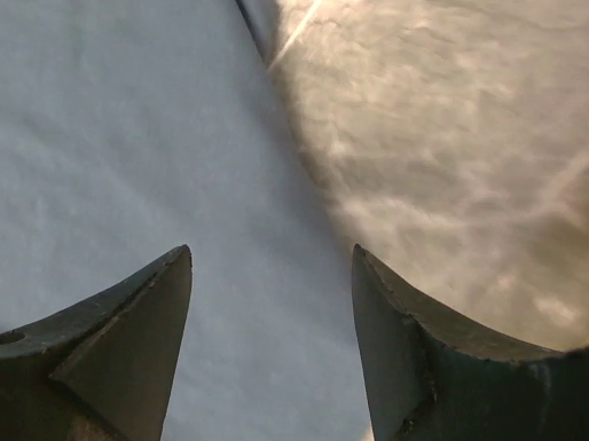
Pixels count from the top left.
- What distance is the surface at (x=463, y=96) from the camera at?
1: 122 mm
2: 173 mm
3: 344 mm
4: 244 mm
- 2
- What distance is the surface at (x=188, y=190) from the camera at?
1: 116 mm
2: 64 mm
3: 210 mm
- 3
- What distance is the surface at (x=111, y=58) from the camera at?
1: 555 mm
2: 188 mm
3: 323 mm
- 2
- What distance is the surface at (x=39, y=266) from the camera at?
1: 113 mm
2: 245 mm
- 2
